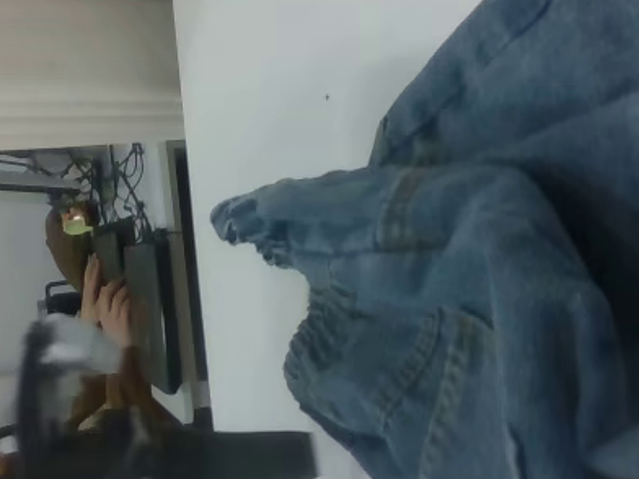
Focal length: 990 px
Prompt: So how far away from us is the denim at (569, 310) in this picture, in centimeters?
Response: Around 24.0 centimeters.

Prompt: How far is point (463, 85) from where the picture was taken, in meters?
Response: That's 0.364 meters.

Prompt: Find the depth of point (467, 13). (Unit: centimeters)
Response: 38.1 centimeters, roughly.

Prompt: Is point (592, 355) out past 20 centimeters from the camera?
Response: Yes

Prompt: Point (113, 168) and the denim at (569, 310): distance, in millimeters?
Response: Estimated: 1863 millimeters.

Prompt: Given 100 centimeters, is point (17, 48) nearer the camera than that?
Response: Yes

